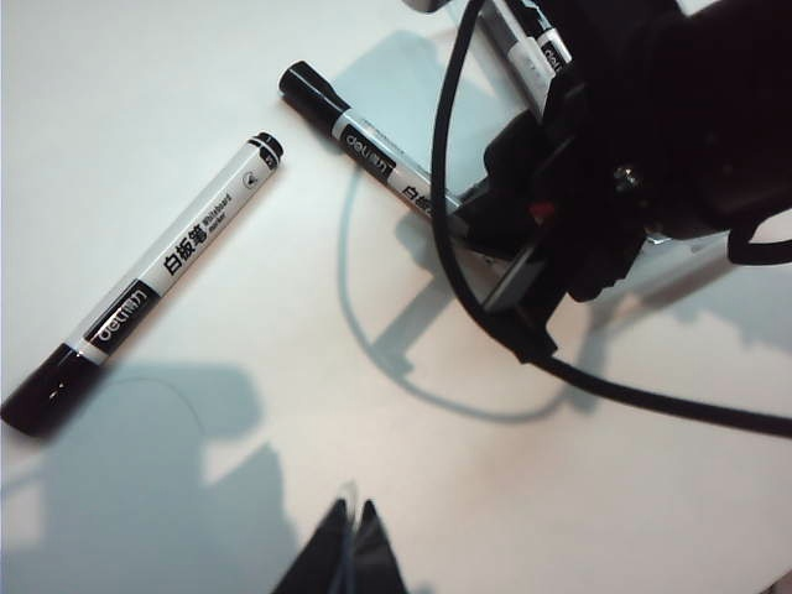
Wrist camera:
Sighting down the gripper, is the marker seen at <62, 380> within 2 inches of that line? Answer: no
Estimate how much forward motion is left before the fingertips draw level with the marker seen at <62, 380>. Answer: About 0.093 meters, forward only.
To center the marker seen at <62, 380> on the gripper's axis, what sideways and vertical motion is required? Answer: Move 0.112 meters left and 0.041 meters down.
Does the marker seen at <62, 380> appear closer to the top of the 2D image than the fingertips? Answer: Yes.
